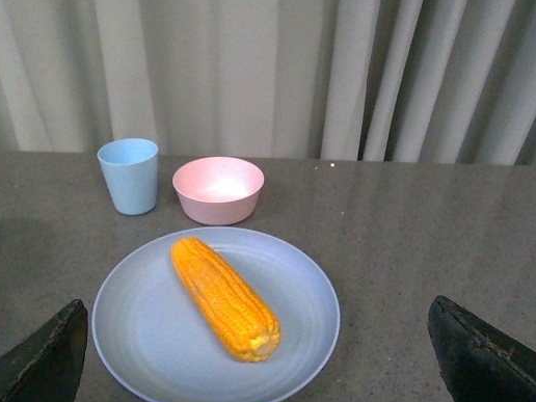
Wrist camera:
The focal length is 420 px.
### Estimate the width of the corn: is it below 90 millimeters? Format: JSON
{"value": true}

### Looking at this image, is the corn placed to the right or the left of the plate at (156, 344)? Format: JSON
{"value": "right"}

